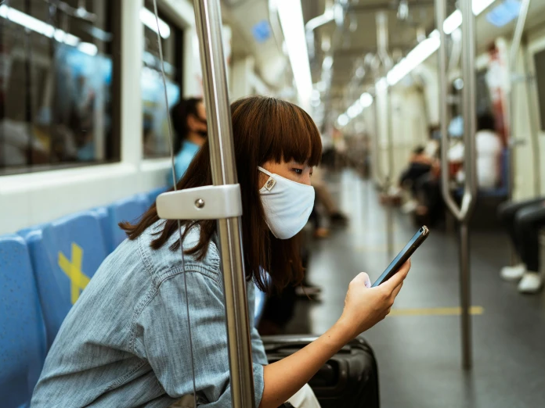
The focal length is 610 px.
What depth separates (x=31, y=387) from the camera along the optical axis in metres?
1.66

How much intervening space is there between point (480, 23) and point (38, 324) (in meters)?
5.02

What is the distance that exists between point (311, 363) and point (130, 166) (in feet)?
9.58

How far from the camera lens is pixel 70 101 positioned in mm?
3659

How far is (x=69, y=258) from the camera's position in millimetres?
2029

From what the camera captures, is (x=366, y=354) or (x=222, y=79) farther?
(x=366, y=354)

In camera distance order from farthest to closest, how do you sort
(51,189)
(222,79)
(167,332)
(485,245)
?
(485,245) > (51,189) > (167,332) > (222,79)

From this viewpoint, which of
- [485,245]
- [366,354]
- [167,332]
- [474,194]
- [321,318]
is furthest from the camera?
[485,245]

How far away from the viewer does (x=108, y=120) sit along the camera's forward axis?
3.80 m

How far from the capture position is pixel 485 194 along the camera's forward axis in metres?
7.39

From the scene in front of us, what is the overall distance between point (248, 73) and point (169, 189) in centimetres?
867

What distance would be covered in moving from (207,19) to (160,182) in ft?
12.0

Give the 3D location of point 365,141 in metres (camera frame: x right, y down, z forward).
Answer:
(3.24, -2.20, 21.23)

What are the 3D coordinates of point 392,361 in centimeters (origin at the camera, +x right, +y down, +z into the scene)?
(60, 79, 303)

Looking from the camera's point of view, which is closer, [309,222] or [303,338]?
[303,338]

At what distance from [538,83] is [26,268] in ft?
17.1

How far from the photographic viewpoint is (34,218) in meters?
2.18

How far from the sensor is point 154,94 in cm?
435

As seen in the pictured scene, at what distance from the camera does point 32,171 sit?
2.47 m

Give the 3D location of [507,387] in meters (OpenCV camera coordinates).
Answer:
(1.02, 0.80, 2.65)

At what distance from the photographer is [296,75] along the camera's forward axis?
32.7 feet

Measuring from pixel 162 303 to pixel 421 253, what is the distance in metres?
5.35

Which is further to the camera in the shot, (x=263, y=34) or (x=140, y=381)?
(x=263, y=34)
